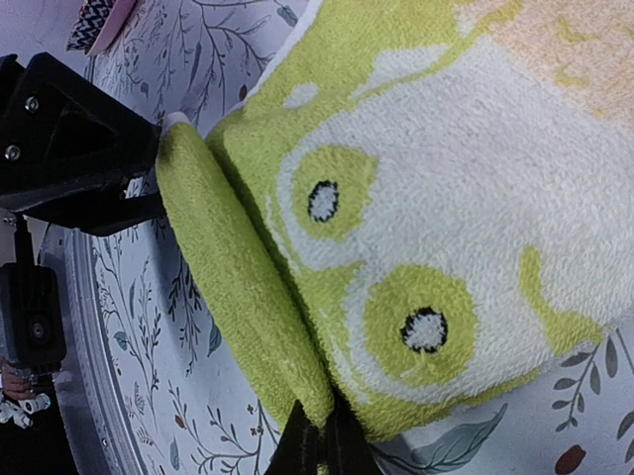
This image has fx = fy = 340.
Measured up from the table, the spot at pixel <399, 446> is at 0.000 m.
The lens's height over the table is 0.085 m.
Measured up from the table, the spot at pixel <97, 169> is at 0.056 m.
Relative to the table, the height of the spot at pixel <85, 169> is 0.060 m.
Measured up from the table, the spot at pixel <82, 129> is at 0.060 m.
